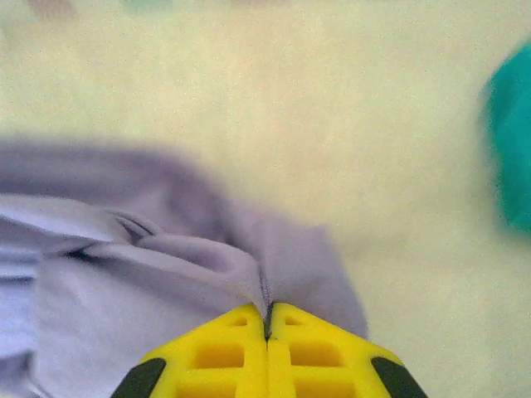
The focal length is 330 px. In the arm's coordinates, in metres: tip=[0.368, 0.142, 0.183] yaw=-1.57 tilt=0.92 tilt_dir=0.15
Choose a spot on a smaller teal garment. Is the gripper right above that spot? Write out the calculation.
Smaller teal garment: at (509, 84)
Where the gripper would land: (311, 344)
Offset right in the image ≈ 0.170 m
Offset up in the image ≈ 0.181 m
Image right, in the arm's axes = (cos(yaw), sin(yaw)) = (cos(-1.57), sin(-1.57)) = (0.001, -1.000)
Image up, in the arm's axes = (-sin(yaw), cos(yaw)) = (1.000, 0.001)
Move = offset right × image right + offset up × image up = 0.170 × (0.001, -1.000) + 0.181 × (1.000, 0.001) = (0.181, -0.170) m
New position = tip + move = (0.368, 0.142) + (0.181, -0.170) = (0.549, -0.028) m
Length of the move = √(0.181² + (-0.170)²) = 0.248 m
Lined up (within 0.02 m)? 0.248 ≥ 0.02, so no
